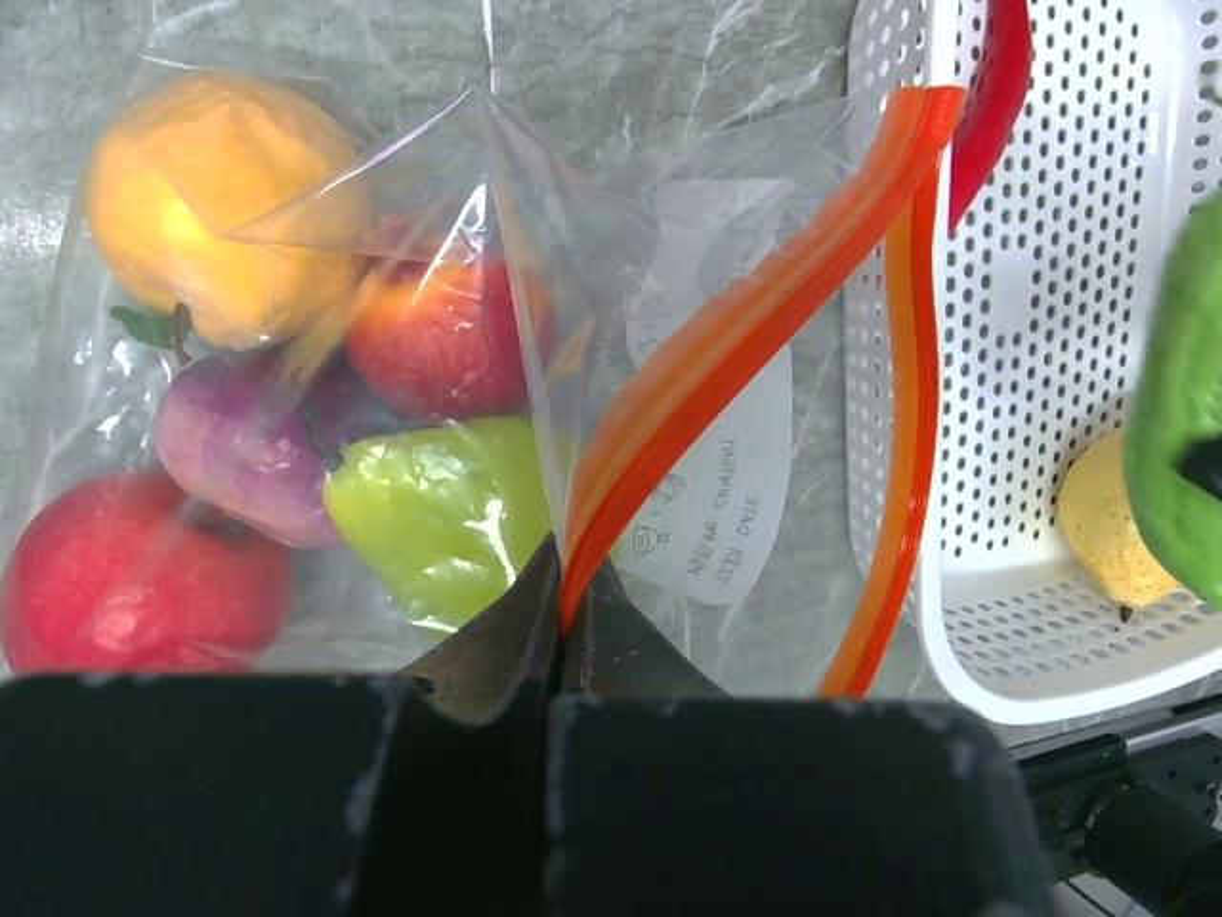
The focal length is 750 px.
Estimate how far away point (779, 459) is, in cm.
34.9
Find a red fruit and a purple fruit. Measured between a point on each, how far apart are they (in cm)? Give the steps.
Red fruit: at (434, 344), depth ≈ 22.9 cm
Purple fruit: at (249, 447), depth ≈ 22.3 cm
Difference across the image ≈ 6.3 cm
Depth difference = 22.9 - 22.3 = 0.6 cm
Total distance = sqrt(difference across the image^2 + depth difference^2) = sqrt(6.3^2 + 0.6^2) = 6.3 cm
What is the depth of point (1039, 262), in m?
0.367
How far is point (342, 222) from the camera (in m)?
0.244
